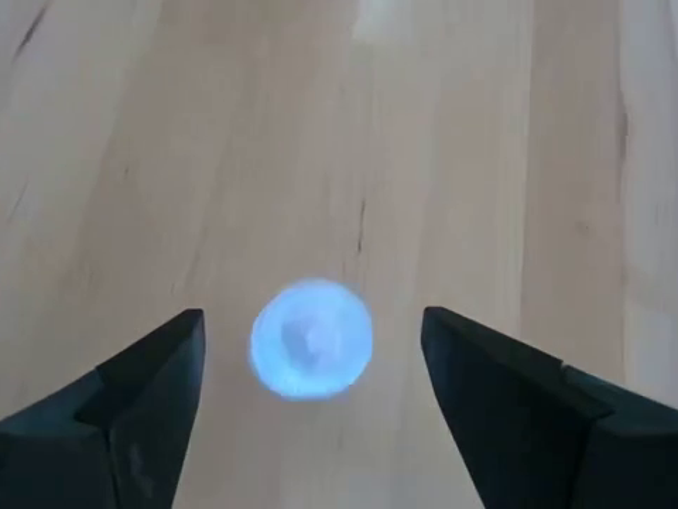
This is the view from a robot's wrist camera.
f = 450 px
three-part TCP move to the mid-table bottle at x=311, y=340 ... Left by 3 millimeters, then down by 6 millimeters, then forward by 3 millimeters
